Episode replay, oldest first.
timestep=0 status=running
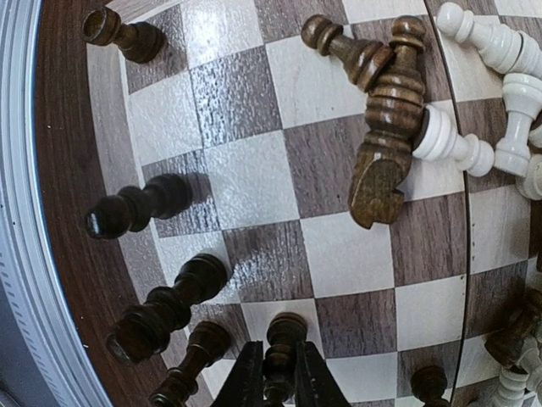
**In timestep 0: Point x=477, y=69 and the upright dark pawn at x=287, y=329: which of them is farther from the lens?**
upright dark pawn at x=287, y=329

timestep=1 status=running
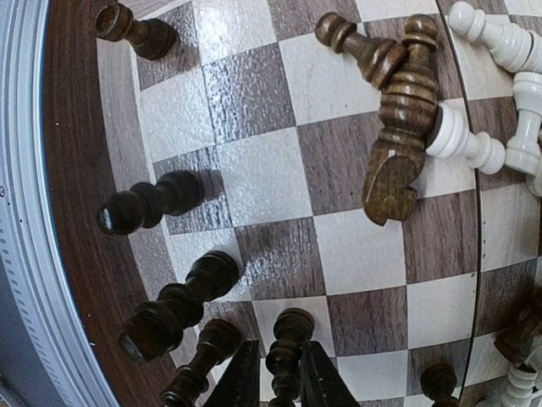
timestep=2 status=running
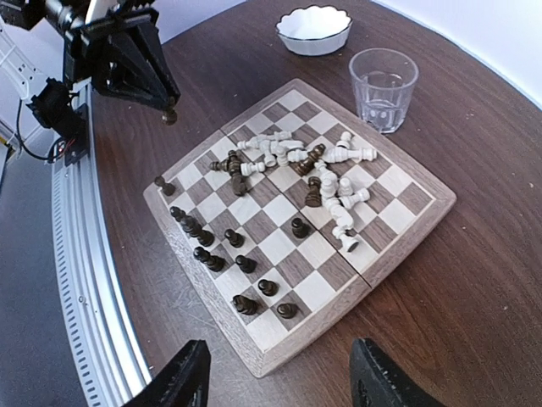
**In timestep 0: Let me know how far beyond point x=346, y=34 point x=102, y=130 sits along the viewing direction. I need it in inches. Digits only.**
1.1

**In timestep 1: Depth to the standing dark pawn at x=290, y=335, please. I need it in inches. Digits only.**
3.8

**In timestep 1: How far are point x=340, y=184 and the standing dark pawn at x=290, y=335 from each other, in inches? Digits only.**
2.2

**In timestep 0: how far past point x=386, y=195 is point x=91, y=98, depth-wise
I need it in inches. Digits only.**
1.2

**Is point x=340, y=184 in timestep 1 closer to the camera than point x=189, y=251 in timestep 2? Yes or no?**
yes

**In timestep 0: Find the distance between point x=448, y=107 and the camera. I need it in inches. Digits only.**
3.1

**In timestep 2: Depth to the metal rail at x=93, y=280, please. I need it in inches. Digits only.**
14.0

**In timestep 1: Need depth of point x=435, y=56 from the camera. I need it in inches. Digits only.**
3.0

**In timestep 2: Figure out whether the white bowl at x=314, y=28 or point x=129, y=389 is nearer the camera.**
point x=129, y=389

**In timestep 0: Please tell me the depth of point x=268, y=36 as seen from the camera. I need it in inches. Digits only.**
3.4

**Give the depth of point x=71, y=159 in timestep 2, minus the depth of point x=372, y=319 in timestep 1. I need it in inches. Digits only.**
15.3

